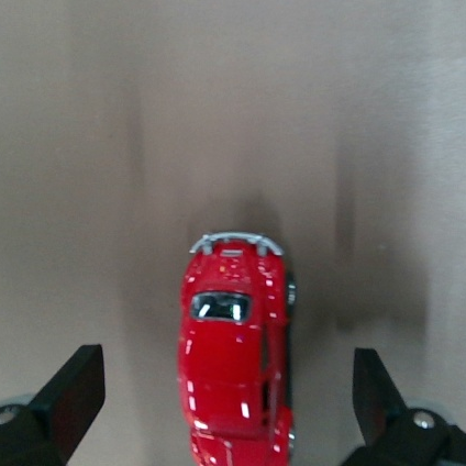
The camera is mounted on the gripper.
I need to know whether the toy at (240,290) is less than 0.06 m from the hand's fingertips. Yes.
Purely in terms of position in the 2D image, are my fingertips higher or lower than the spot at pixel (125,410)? Higher.
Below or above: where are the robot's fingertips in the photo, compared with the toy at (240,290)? Below.
